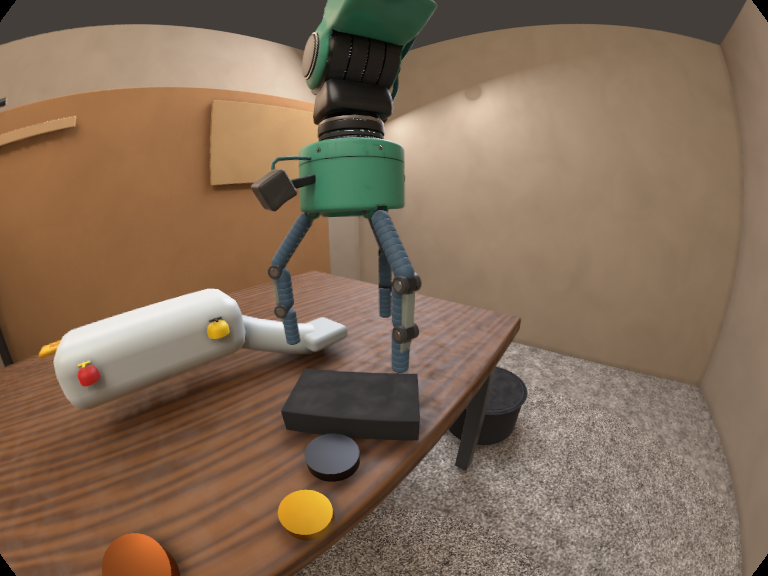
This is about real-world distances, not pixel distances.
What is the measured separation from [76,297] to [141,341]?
4.309 ft

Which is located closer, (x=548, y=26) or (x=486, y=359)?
(x=486, y=359)

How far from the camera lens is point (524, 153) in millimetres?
1706

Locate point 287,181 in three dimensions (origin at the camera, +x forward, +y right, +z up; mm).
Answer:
(184, -69, 76)

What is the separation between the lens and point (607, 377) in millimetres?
1489

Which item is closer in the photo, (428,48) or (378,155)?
(378,155)

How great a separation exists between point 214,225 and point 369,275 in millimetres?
1763

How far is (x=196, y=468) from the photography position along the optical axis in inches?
11.84

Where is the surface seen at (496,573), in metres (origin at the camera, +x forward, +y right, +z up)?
(0.533, 0.374, -0.950)

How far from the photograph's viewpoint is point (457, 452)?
1126mm

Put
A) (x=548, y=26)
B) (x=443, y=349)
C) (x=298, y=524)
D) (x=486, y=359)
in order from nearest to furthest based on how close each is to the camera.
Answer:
(x=298, y=524)
(x=486, y=359)
(x=443, y=349)
(x=548, y=26)

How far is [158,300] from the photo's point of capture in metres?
1.260

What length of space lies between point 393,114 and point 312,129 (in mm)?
902

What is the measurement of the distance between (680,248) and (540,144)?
1.253 m

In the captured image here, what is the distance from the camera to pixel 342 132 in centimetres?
21.2

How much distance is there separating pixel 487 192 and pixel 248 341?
6.507 ft

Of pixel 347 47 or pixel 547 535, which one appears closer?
pixel 347 47

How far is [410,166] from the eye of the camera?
2341mm

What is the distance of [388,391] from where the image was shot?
18.03 inches

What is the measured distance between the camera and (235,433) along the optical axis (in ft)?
1.279

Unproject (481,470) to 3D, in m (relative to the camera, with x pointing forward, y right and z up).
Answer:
(1.006, 0.428, -0.802)

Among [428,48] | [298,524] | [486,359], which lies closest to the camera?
[298,524]

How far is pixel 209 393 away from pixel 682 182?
2.548 m
